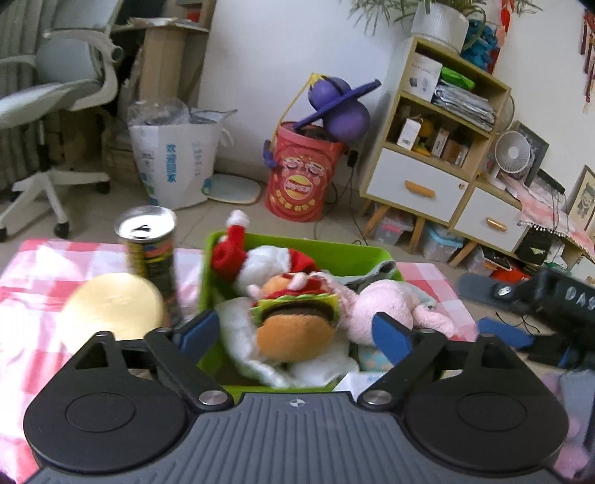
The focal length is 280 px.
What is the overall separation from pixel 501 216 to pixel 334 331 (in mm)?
1039

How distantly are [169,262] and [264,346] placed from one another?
0.361 ft

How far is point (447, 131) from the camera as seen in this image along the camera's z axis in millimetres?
870

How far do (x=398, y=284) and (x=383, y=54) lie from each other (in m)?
1.015

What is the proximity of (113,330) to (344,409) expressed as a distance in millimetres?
164

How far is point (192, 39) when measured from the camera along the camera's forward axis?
91.2 centimetres

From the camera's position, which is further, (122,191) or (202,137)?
(122,191)

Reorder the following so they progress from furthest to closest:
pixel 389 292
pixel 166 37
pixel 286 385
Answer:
pixel 166 37
pixel 389 292
pixel 286 385

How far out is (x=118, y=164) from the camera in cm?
97.9

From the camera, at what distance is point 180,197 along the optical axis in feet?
3.134

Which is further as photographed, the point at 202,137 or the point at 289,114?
the point at 289,114

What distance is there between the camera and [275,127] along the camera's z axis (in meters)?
1.112

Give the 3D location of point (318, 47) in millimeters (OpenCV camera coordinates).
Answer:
(85, -799, 878)

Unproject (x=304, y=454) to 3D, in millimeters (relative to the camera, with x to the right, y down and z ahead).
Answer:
(1, 39, 43)

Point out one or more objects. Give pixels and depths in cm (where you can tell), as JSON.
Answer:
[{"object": "burger plush", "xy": [298, 324], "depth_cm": 20.7}, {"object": "chip can", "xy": [151, 256], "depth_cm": 20.9}, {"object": "pink plush", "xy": [387, 305]}, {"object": "green bin", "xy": [335, 252], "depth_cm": 36.9}]

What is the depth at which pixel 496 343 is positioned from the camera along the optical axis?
0.252 feet

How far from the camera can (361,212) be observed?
45.16 inches

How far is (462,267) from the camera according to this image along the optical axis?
3.688 ft
